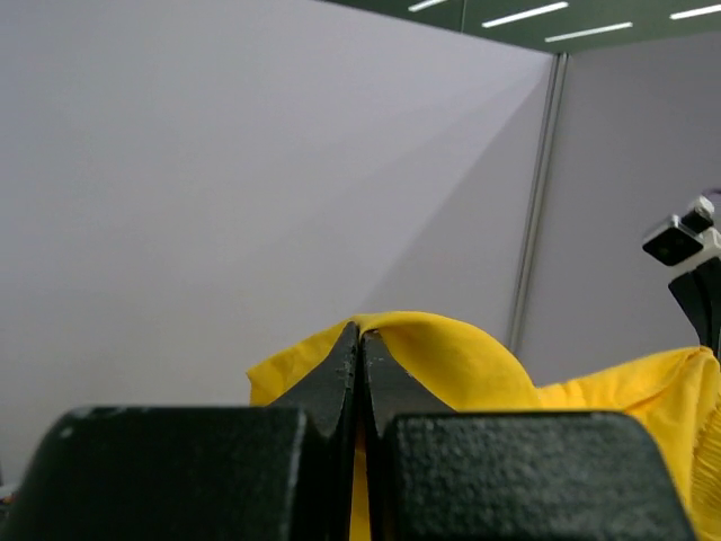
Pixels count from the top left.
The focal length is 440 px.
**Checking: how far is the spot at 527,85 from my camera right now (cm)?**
102.1

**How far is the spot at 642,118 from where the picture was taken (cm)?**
89.2

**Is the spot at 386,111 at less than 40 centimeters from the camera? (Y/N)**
N

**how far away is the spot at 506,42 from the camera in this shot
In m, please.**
1.014

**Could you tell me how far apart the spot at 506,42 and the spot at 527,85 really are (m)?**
0.110

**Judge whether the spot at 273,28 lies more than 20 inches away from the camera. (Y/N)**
Y

